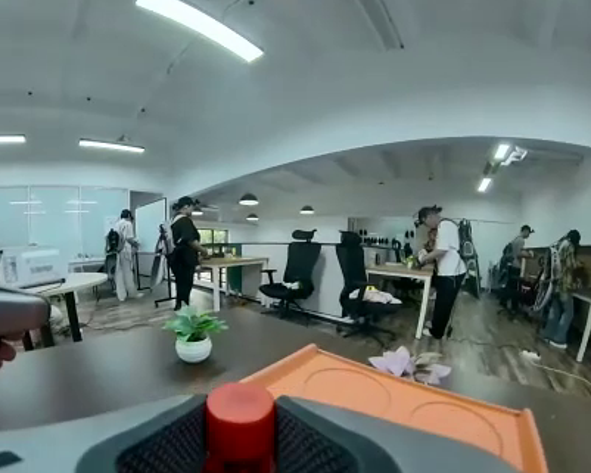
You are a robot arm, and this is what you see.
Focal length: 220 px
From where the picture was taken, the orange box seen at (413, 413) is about 15 centimeters away.
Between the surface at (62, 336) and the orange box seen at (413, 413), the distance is 288 centimeters.
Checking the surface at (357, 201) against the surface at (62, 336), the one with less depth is the surface at (62, 336).
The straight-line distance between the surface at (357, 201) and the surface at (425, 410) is 585 centimeters.
